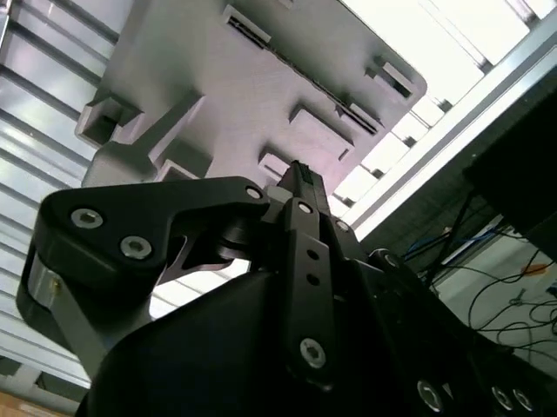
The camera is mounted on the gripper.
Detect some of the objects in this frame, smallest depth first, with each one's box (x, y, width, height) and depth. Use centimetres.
- gray plastic panel: [99, 0, 327, 192]; 26.7 cm
- black box: [465, 90, 92, 171]; 102.8 cm
- black cable: [425, 192, 50, 96]; 114.2 cm

